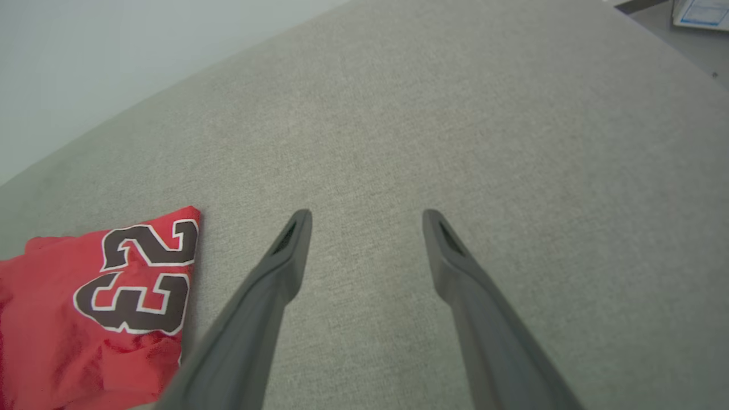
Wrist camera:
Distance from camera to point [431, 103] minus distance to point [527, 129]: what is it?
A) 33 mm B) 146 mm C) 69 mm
A

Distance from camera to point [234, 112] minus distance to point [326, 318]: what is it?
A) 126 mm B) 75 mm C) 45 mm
A

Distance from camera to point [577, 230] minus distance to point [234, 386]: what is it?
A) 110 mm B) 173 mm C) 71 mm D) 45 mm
A

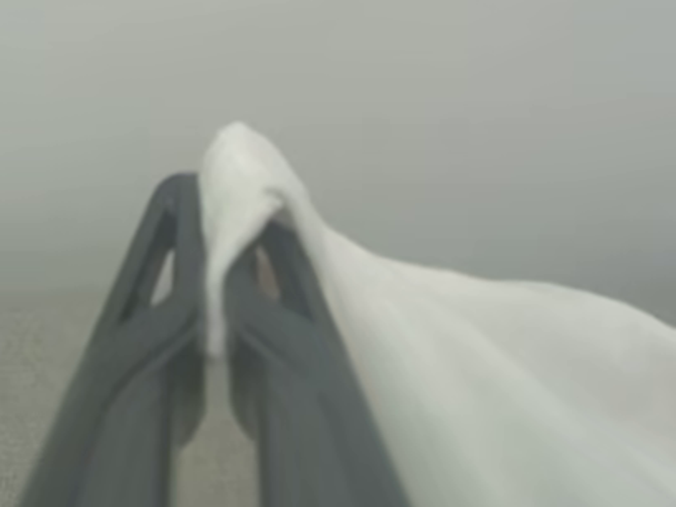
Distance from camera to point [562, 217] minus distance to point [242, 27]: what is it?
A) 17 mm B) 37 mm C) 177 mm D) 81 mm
C

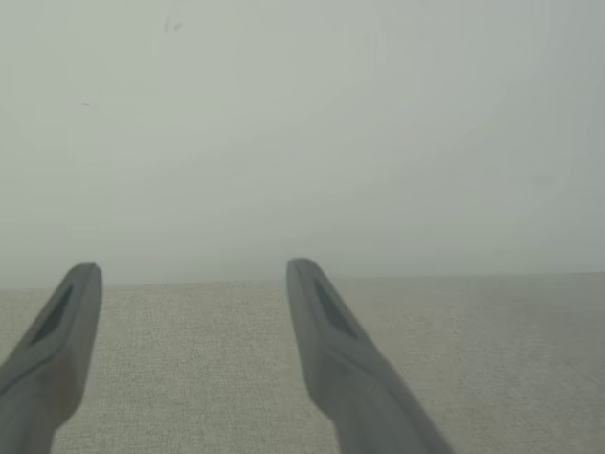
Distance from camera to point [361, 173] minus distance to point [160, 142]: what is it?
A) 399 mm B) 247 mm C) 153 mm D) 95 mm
D

